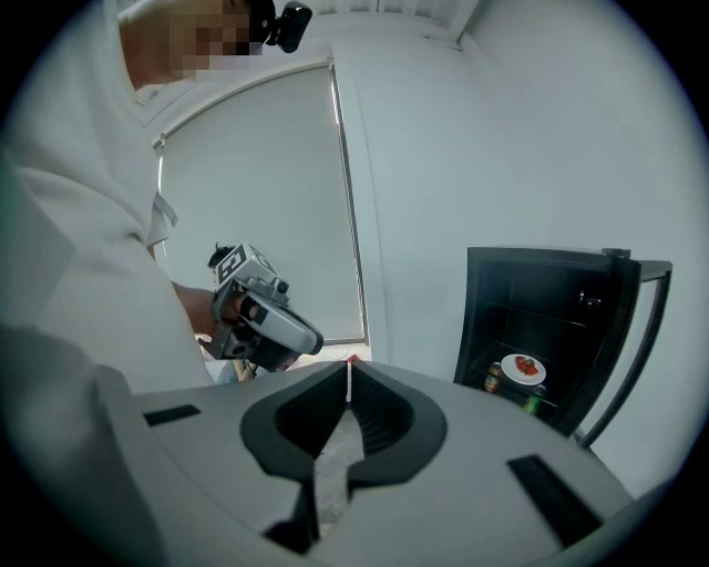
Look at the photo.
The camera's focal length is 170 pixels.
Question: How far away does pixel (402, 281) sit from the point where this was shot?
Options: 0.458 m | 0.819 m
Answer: 0.819 m

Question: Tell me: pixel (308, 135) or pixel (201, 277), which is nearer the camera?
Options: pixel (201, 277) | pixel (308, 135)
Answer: pixel (308, 135)

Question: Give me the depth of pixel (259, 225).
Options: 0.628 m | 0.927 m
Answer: 0.927 m

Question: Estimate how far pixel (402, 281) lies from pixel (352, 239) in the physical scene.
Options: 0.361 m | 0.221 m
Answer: 0.361 m

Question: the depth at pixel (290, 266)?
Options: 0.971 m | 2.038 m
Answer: 0.971 m

